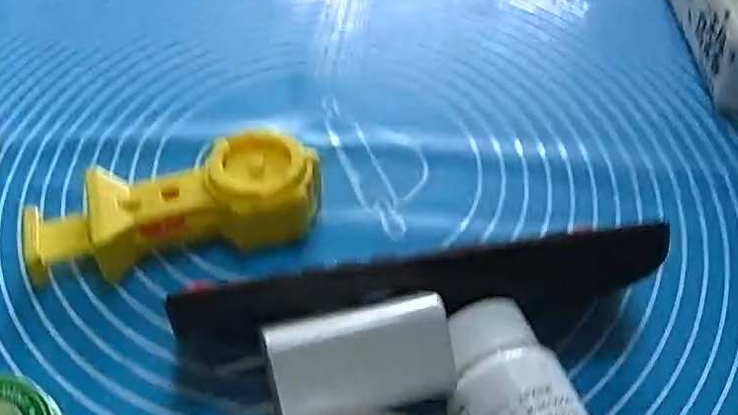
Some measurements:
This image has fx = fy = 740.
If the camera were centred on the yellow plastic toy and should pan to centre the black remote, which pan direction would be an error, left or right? left
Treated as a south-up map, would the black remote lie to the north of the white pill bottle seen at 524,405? no
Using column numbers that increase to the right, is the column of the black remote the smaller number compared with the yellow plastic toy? no
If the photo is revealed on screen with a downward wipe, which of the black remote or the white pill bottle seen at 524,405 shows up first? the black remote
